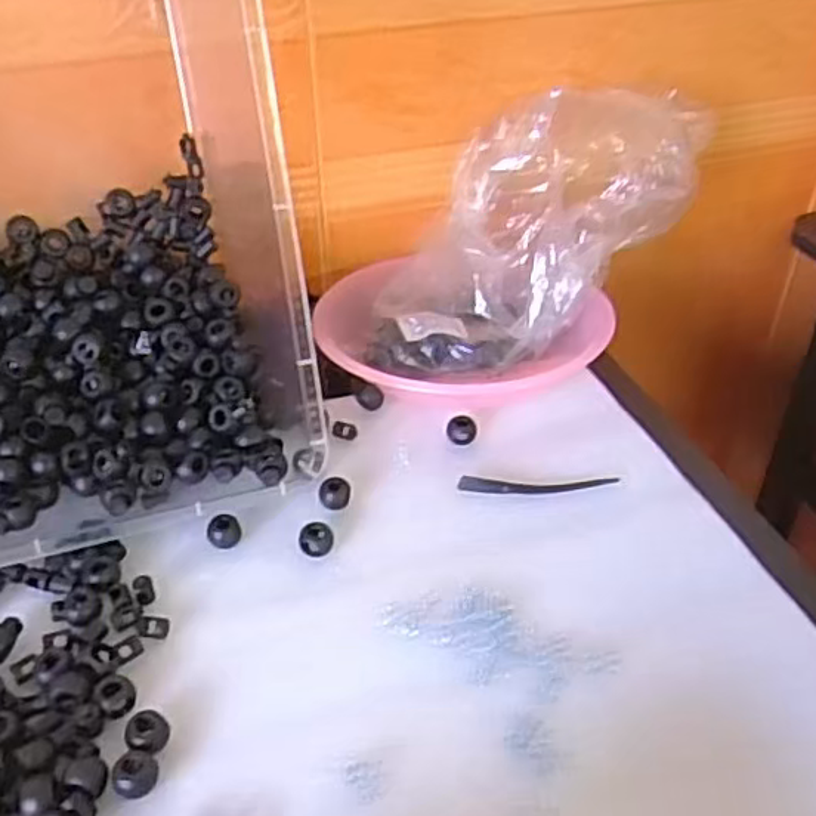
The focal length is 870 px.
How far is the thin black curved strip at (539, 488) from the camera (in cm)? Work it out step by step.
Endpoints: (457, 482), (618, 483)
Real size ~ 8.9 cm
Size in the image = sqrt((618 - 457)**2 + (483 - 482)**2) = 161 px
Distance from the camera = focal length * real size / size in the image = 870 * 8.9 / 161 = 48.1 cm
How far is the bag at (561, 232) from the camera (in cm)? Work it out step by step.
Endpoints: (390, 369), (672, 93)
Real size ~ 25.9 cm
Size in the image = sqrt((672 - 390)**2 + (369 - 93)**2) = 395 px
Distance from the camera = focal length * real size / size in the image = 870 * 25.9 / 395 = 57.0 cm
